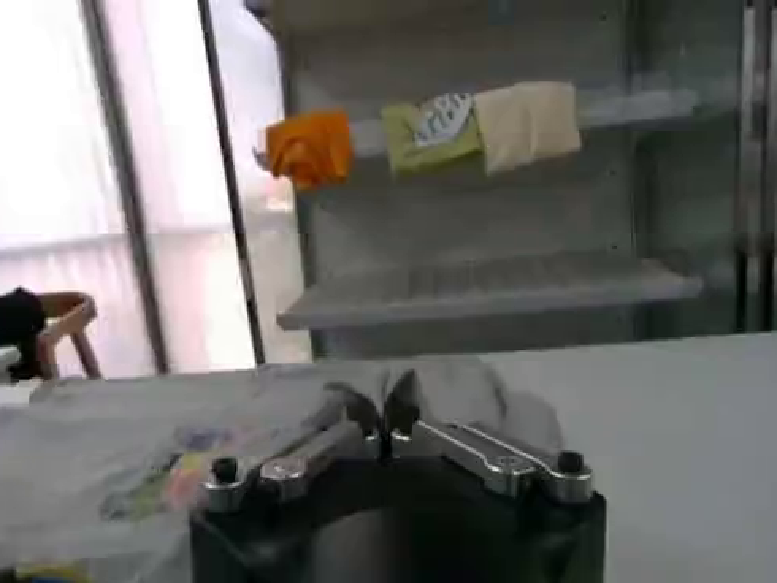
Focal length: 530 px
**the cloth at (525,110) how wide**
roughly 0.188 m

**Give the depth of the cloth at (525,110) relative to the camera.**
roughly 1.043 m

